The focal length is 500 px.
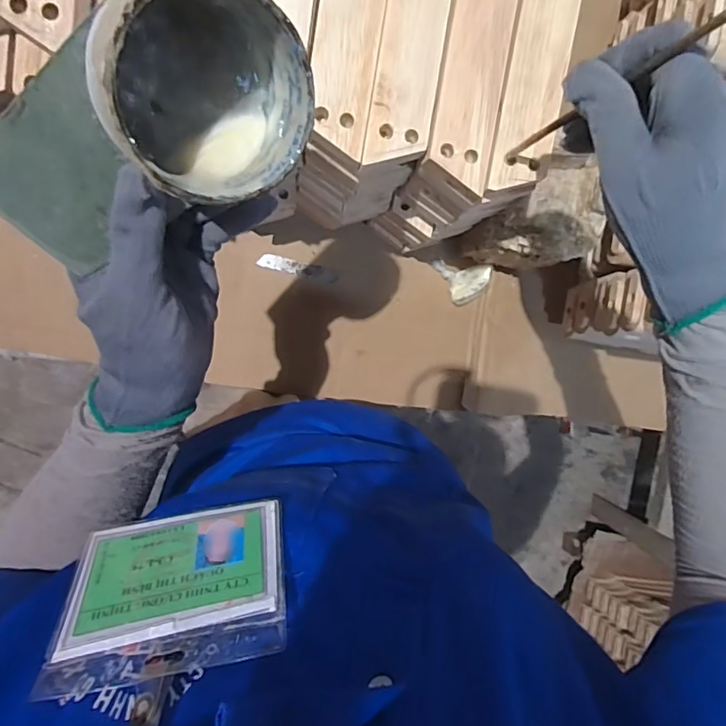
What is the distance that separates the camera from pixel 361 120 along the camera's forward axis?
0.343 m

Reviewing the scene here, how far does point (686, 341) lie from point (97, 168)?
0.297 meters

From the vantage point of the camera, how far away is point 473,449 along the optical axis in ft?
4.670

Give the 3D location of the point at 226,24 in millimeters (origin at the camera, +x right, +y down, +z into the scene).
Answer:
(-60, -149, 220)

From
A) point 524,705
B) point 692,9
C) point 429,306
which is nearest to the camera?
point 524,705

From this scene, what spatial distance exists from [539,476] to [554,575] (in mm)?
329

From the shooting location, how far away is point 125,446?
29.0 centimetres

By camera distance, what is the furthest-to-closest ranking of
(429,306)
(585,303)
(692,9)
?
(429,306)
(585,303)
(692,9)

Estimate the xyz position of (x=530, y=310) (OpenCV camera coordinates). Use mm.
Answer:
(218, -68, 654)

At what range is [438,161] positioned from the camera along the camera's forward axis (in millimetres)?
352

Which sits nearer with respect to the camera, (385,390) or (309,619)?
(309,619)

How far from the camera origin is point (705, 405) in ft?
0.878

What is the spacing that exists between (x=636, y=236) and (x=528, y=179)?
13.7cm

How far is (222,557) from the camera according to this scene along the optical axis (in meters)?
0.247

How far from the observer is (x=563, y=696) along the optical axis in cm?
23.5

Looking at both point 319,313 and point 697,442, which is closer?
point 697,442

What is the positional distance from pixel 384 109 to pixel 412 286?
0.302 meters

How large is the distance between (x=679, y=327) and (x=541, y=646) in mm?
176

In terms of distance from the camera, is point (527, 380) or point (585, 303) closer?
point (585, 303)

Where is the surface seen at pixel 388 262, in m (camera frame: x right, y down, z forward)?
(0.032, -0.126, 0.629)

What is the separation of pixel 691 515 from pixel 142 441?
330 millimetres

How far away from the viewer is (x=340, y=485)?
32.6 centimetres

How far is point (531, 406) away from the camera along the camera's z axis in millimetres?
665
